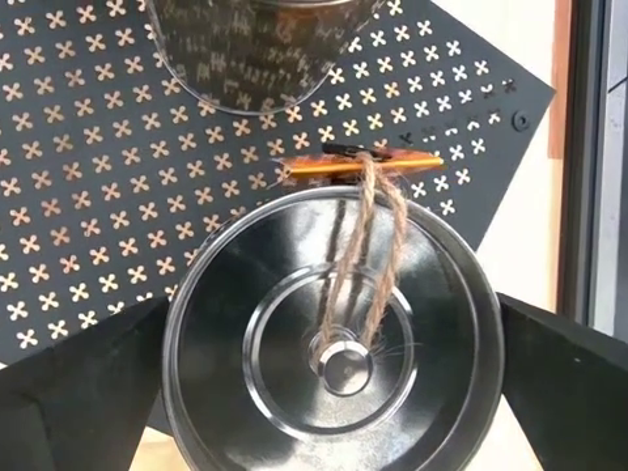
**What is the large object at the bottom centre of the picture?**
A shiny round metal lid

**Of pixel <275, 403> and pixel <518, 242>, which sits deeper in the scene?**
Pixel <518, 242>

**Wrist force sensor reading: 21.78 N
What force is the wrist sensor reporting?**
The wrist sensor is reporting 21.78 N.

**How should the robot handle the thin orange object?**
Grip it lightly and lift it slowly, in case the nearby cord is caught on it.

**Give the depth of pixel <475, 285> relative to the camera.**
3.9 in

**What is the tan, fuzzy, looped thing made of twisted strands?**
A piece of twine

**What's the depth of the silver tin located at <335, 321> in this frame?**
3.8 in

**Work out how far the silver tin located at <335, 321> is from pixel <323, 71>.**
3.8 in

